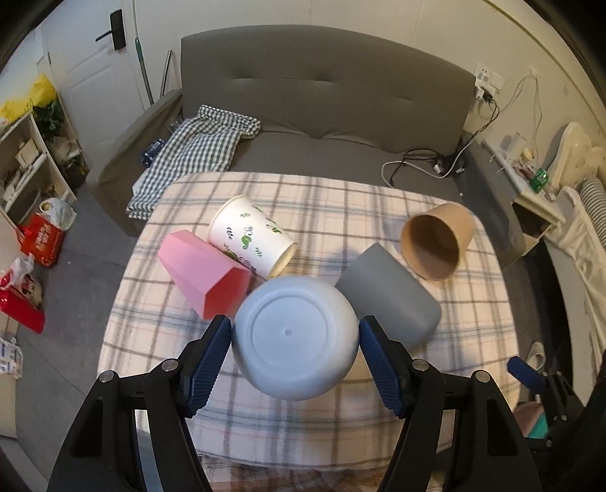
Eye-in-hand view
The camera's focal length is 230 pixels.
1. Measure how far the light blue cup at (x=295, y=337) and the plaid-covered table at (x=455, y=363) are from each other. Answer in centimeters.
24.5
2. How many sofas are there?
One
3. I want to know how far the checked cloth at (x=197, y=147) is from the camera. Answer in centimeters.
64.4
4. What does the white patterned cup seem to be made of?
Paper
5. The light blue cup at (x=295, y=337) — depth, in centimeters?
10.0
6. Report the depth value at the plaid-covered table at (x=455, y=363). Answer in centimeters.
21.4
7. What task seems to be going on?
Picking up or placing cups
